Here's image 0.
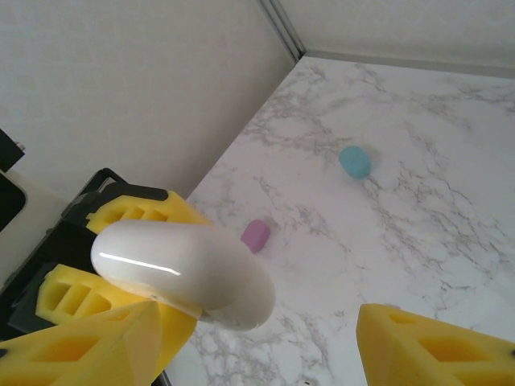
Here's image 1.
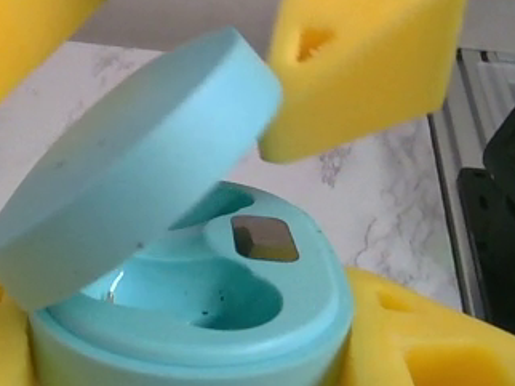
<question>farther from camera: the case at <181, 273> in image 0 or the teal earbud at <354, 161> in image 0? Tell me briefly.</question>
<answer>The teal earbud is the farther one.</answer>
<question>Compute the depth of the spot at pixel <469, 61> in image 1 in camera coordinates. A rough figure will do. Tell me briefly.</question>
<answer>0.74 m, roughly.</answer>
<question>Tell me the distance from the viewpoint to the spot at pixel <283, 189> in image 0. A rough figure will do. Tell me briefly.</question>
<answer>Roughly 0.61 m.</answer>
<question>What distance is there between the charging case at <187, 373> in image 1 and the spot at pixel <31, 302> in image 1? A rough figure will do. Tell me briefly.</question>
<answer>Close to 0.02 m.</answer>
